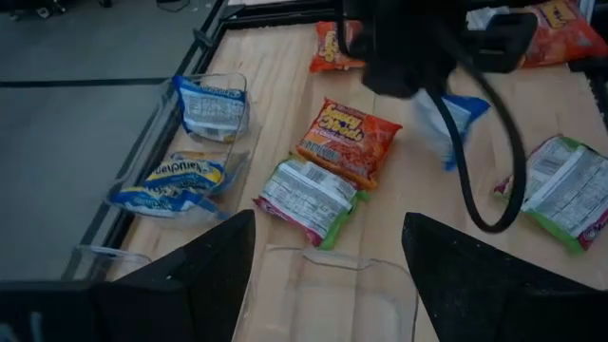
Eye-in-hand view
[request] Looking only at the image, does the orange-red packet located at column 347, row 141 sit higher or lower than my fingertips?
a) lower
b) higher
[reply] b
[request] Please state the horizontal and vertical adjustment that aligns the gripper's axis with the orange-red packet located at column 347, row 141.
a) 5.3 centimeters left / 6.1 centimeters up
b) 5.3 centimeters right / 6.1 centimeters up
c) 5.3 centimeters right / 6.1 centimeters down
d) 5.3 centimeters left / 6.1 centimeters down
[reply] c
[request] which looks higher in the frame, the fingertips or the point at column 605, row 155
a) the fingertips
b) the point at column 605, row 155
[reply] b
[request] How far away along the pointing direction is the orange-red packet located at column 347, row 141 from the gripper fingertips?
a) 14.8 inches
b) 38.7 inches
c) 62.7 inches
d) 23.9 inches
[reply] a
